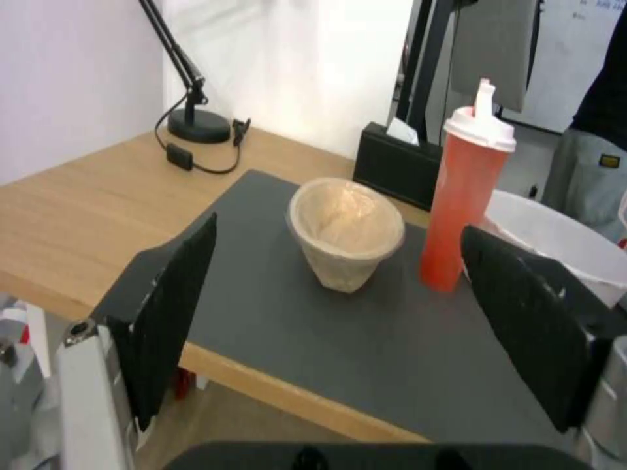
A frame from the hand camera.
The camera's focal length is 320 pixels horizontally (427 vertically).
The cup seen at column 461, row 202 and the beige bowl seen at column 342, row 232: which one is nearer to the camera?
The cup is nearer the lens.

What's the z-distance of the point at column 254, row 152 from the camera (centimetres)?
About 76.0 centimetres.

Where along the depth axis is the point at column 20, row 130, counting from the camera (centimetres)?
Its depth is about 80.0 centimetres.

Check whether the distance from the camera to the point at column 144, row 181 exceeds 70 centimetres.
nope

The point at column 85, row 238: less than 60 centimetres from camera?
yep

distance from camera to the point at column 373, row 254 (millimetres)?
I'd estimate 348 millimetres.

